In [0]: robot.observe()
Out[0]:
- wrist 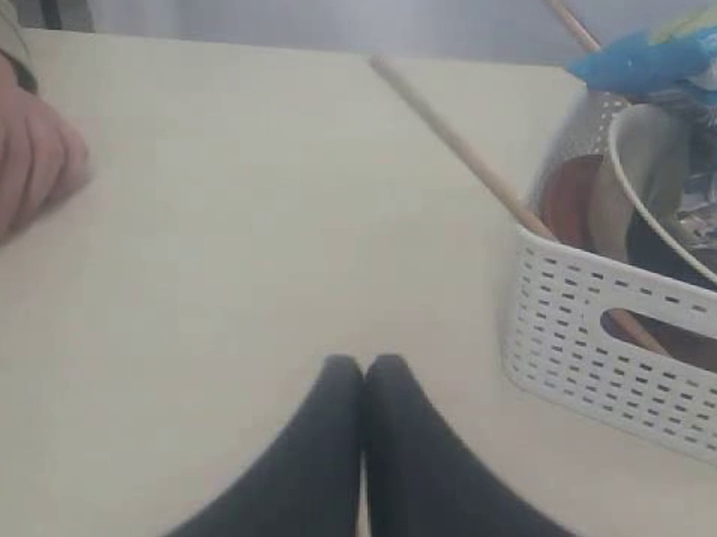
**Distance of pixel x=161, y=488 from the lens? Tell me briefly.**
It's 31.7 cm away.

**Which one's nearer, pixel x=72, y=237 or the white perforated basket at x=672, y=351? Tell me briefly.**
The white perforated basket at x=672, y=351.

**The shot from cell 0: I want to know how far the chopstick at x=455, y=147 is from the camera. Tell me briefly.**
54.0 cm from the camera.

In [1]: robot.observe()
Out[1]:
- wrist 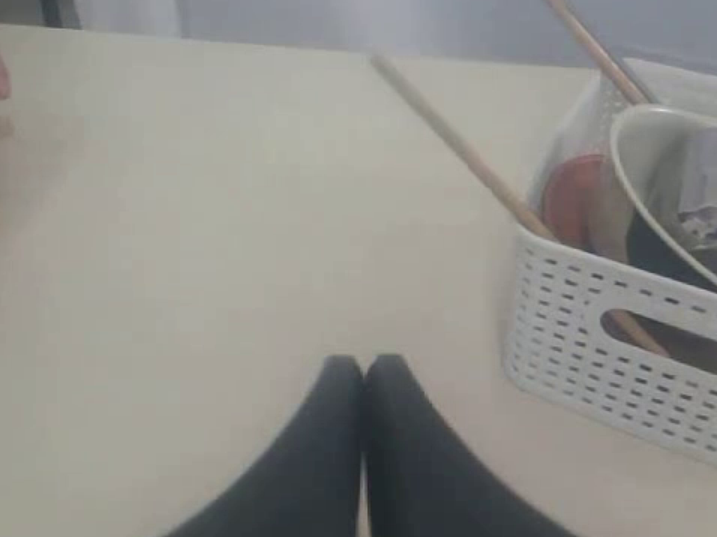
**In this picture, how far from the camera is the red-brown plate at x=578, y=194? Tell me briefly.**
Somewhere near 37.1 cm.

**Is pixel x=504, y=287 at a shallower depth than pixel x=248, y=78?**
Yes.

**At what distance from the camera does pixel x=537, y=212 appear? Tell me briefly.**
It's roughly 35.8 cm from the lens.

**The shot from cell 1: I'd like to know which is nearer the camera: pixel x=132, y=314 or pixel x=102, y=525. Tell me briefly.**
I'd say pixel x=102, y=525.

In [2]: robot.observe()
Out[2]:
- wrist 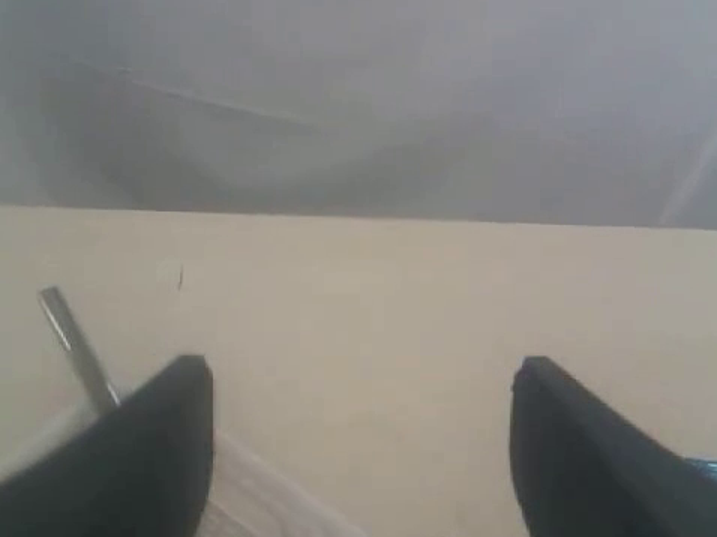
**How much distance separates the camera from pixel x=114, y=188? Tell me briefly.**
It's 88.7 cm away.

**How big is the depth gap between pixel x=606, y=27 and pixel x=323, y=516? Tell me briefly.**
40.3 cm behind.

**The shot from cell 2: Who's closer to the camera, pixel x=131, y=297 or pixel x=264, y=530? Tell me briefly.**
That's pixel x=264, y=530.

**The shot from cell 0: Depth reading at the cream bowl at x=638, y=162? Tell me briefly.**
It's about 35.1 cm away.

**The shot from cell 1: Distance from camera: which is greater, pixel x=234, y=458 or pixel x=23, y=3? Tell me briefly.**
Pixel x=23, y=3 is more distant.

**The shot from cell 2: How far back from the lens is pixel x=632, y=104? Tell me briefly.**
90.9 cm from the camera.

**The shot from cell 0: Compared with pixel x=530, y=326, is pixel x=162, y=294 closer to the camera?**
No.

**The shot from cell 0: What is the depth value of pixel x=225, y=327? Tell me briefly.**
It's 39.1 cm away.

